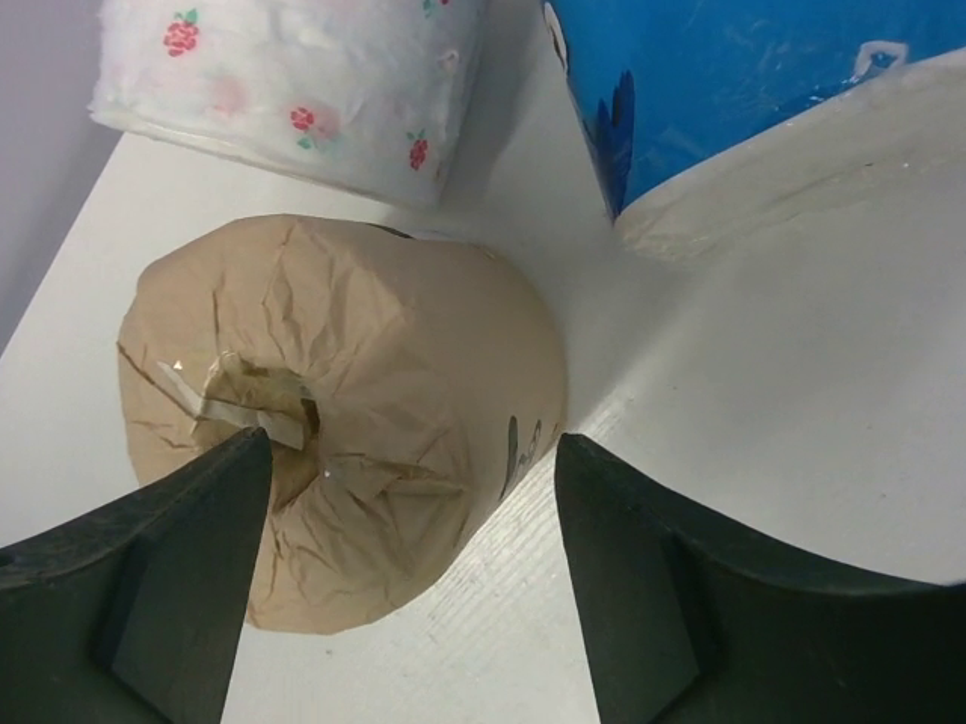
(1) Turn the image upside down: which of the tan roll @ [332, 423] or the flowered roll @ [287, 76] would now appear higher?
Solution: The tan roll.
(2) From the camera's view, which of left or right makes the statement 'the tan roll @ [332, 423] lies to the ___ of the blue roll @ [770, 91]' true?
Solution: Left.
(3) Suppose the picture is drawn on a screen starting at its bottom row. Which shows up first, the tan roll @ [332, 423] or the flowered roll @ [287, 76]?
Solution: The tan roll.
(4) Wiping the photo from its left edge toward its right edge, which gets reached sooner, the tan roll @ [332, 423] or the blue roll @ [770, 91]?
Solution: The tan roll.
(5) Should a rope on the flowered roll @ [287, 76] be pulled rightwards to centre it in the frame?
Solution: Yes.
